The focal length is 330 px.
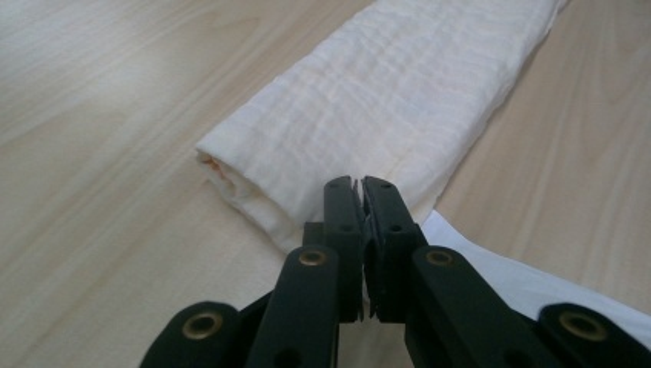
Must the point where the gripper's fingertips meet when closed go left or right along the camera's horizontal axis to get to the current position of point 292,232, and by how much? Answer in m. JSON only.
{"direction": "left", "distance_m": 0.019}

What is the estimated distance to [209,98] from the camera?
5.74 inches

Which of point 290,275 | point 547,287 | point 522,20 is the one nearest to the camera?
point 290,275

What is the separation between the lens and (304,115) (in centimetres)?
13.1

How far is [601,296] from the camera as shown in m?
0.113

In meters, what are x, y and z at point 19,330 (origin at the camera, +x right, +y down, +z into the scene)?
(-0.091, 0.044, 0.099)

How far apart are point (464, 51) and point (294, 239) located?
0.134 metres

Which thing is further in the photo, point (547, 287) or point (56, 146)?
point (56, 146)

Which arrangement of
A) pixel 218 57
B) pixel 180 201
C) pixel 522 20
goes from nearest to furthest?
pixel 180 201 → pixel 218 57 → pixel 522 20

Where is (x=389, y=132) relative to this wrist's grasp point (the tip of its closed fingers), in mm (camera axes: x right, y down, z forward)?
(15, -28, 16)

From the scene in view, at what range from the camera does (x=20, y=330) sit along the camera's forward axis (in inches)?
3.90

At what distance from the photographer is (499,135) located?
0.145m

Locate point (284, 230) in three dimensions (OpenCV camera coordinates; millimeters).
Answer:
(-12, 14, 100)

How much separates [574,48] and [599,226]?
0.106 metres

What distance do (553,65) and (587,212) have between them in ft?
0.276

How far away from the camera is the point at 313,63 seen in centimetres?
14.7

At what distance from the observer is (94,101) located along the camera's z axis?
142mm

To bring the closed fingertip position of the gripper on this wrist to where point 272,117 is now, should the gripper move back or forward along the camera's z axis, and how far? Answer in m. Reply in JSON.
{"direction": "forward", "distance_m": 0.019}

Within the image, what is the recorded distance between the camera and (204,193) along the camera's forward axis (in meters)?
0.124

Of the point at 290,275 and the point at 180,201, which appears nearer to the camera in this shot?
the point at 290,275

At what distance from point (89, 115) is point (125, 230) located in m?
0.058

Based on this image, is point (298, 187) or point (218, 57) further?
point (218, 57)

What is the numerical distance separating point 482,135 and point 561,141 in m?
0.036

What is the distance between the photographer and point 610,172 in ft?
0.456

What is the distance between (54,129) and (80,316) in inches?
3.09

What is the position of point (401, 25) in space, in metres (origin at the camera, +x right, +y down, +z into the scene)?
(0.040, -0.083, 0.173)

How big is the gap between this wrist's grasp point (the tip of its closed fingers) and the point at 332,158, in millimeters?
18
